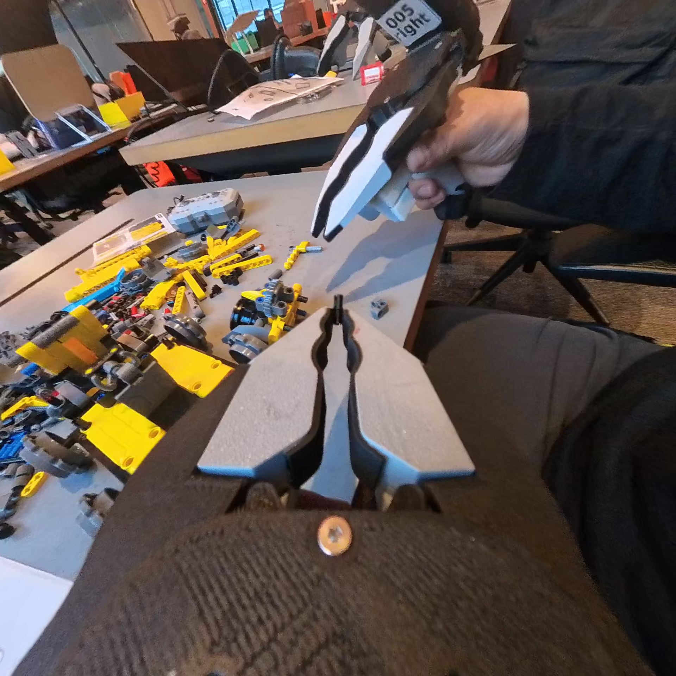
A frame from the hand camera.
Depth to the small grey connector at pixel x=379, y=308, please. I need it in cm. I'd estimate 23 cm.
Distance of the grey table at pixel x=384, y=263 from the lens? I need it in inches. I'd say 11 in.
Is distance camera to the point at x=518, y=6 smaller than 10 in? no
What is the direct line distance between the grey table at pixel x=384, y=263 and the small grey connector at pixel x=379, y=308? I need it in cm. Just about 7 cm.
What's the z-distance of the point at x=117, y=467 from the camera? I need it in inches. It's about 6 in away.
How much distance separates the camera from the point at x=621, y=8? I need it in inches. Around 21 in.
